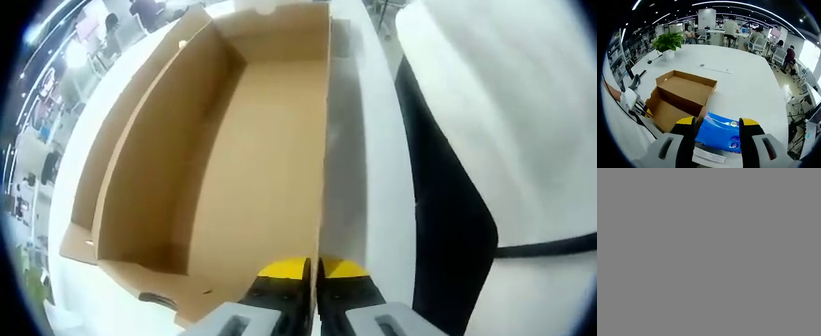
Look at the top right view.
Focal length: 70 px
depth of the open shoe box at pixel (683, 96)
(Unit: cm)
29.8
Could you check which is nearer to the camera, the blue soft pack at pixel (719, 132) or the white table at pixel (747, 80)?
blue soft pack
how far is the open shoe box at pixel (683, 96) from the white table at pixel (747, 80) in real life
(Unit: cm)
42.9
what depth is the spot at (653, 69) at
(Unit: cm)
58.0
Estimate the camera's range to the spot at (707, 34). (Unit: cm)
265.6
